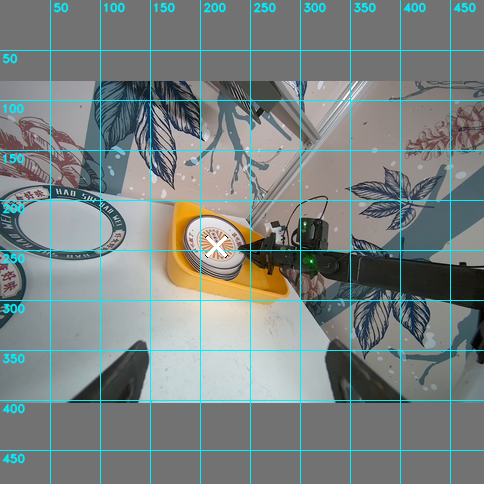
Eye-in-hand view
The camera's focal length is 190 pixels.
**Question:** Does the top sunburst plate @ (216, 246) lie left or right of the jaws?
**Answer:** Left.

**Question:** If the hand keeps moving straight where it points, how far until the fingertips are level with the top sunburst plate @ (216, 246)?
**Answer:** 39.0 cm.

